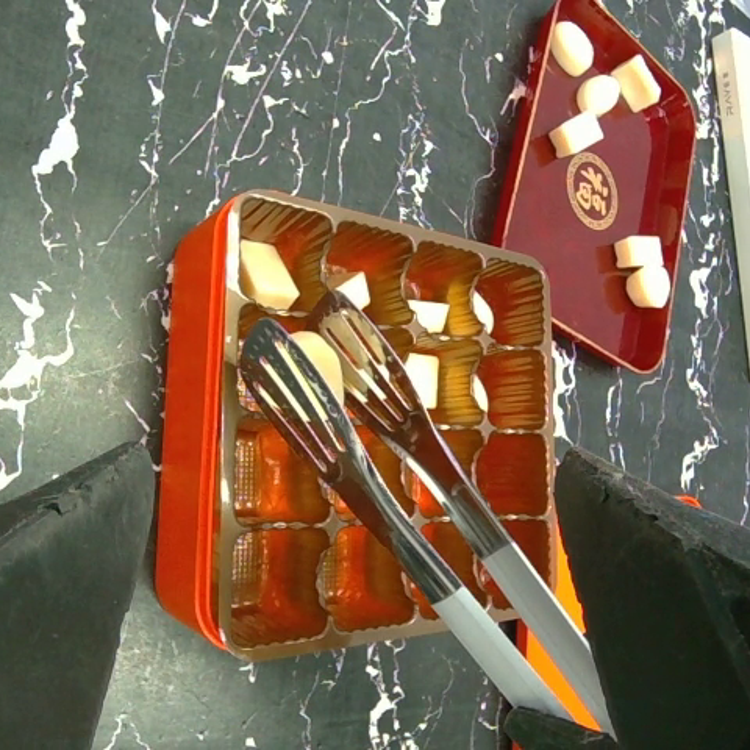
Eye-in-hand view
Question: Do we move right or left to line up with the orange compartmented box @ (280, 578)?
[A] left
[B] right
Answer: [A]

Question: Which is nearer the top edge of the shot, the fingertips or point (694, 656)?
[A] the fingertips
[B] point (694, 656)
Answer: [A]

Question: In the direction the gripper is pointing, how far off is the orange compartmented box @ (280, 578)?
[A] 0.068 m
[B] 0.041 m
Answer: [B]

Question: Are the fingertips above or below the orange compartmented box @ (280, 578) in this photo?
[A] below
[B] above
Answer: [B]

